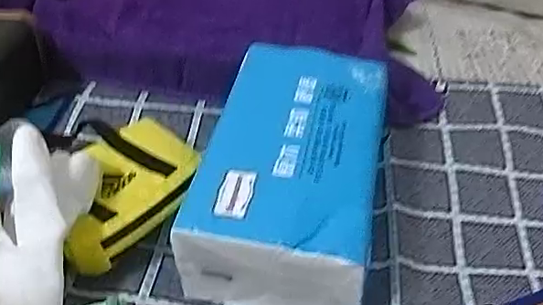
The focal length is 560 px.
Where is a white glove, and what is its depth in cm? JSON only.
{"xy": [29, 255], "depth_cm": 25.4}
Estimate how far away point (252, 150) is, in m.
0.277
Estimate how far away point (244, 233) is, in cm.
24.1
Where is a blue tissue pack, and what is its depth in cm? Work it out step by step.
Position in the image: (285, 182)
Edge pixels: (197, 172), (376, 194)
Span in pixels = √((376 - 197)² + (194 - 172)²) = 180 px
Physical span ≈ 8.6 cm
Depth = focal length × physical span / span in pixels = 560 × 8.6 / 180 = 26.8 cm
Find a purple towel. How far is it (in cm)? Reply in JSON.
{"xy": [221, 8], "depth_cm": 49.3}
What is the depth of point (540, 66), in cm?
42.4
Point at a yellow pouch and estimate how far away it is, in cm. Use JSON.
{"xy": [134, 191], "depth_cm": 31.1}
